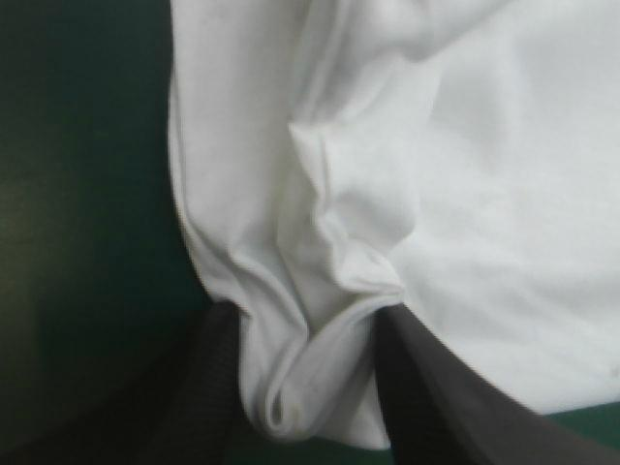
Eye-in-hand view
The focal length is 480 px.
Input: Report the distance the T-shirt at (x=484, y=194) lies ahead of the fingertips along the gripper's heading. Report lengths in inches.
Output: 0.6 inches.
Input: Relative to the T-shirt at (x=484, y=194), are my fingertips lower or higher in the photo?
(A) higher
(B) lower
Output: B
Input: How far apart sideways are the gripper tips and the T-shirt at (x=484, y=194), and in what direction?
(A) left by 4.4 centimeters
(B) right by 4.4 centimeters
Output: B
